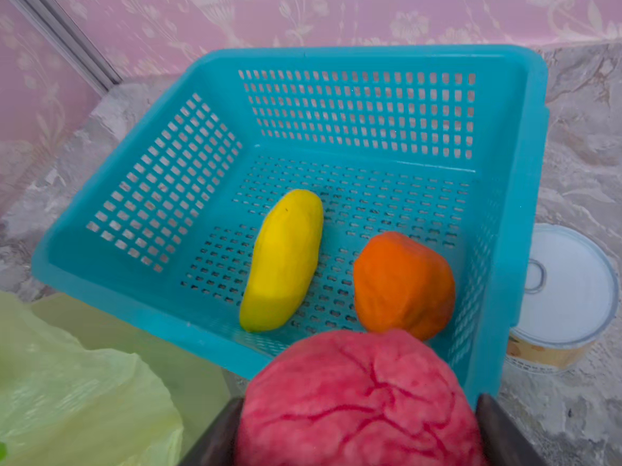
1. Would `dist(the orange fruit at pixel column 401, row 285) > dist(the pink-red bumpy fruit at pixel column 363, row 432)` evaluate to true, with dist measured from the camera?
yes
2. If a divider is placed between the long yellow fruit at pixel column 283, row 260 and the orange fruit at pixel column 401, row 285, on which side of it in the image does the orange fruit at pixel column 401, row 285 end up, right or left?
right
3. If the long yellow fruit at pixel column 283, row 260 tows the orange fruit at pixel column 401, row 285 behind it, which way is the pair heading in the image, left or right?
left
